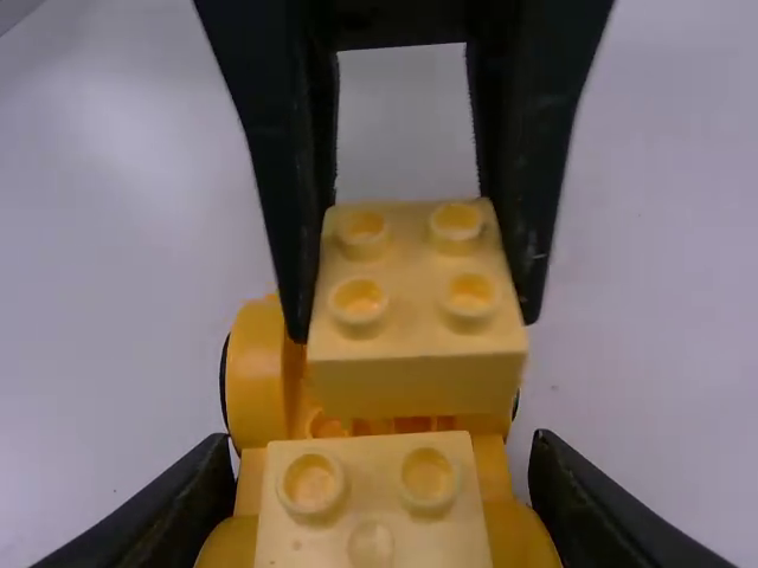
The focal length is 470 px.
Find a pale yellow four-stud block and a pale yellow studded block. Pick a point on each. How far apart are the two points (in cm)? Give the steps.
Pale yellow four-stud block: pixel (419, 296), depth ~ 7.5 cm
Pale yellow studded block: pixel (372, 509), depth ~ 6.5 cm
Offset across the image ~ 3.1 cm
Depth offset = 7.5 - 6.5 = 1.0 cm
Straight-line distance = sqrt(offset across the image**2 + depth offset**2) = sqrt(3.1**2 + 1.0**2) = 3.3 cm
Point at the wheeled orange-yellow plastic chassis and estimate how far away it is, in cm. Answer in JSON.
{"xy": [493, 470], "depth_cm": 8.3}
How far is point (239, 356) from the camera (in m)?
0.089
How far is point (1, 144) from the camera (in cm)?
19.4
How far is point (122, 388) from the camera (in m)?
0.122
